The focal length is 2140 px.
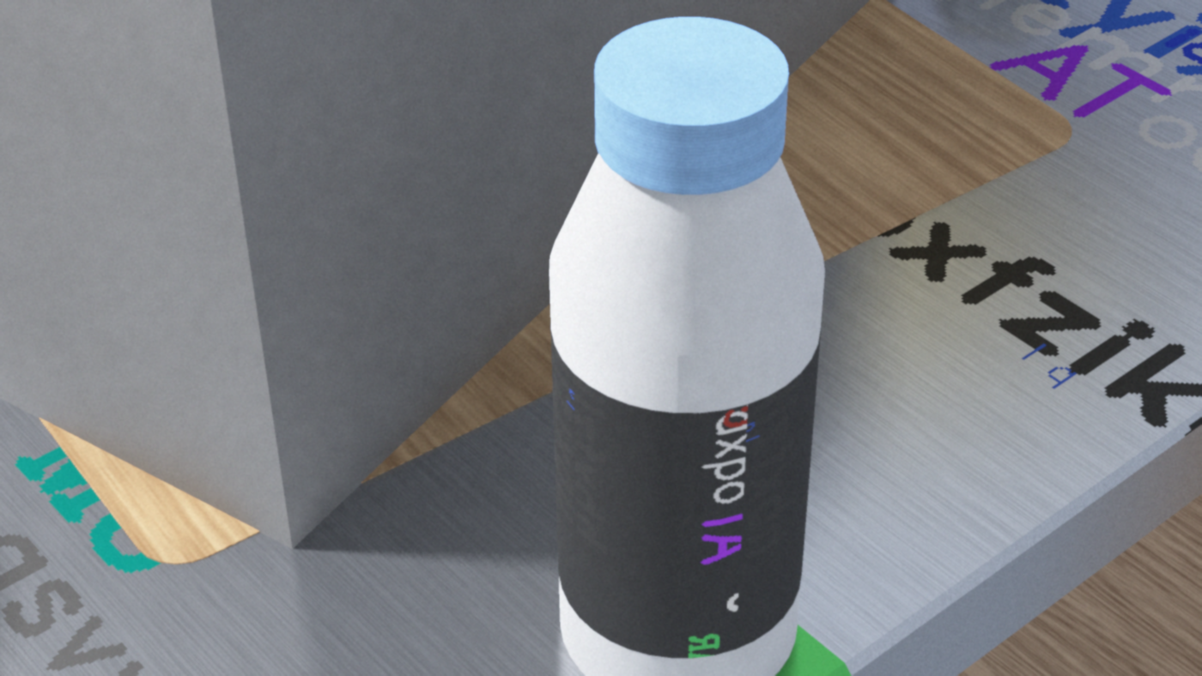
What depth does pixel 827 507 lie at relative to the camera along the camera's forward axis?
0.436 meters

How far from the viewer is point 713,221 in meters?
0.332

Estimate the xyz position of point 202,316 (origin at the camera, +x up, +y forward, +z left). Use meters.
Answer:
(0.004, 0.399, 0.074)

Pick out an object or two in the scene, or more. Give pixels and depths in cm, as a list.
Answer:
- bottle (684, 363): 34.0 cm

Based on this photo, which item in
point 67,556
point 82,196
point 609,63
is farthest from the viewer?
point 67,556

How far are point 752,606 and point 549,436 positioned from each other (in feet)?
0.276

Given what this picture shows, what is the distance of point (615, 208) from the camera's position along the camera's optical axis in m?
0.336

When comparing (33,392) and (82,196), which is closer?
(82,196)

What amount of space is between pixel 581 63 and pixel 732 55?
12.7 cm

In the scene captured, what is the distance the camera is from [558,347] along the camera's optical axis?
1.175 feet

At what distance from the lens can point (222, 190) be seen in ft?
1.223

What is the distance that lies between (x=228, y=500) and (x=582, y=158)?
110mm

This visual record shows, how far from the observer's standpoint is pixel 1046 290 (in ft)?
1.601

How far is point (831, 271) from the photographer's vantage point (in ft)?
1.620

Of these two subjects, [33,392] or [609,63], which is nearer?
[609,63]

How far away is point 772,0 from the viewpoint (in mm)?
528

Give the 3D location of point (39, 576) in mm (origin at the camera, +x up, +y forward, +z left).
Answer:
(-47, 424, 111)

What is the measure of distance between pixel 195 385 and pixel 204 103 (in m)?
0.073
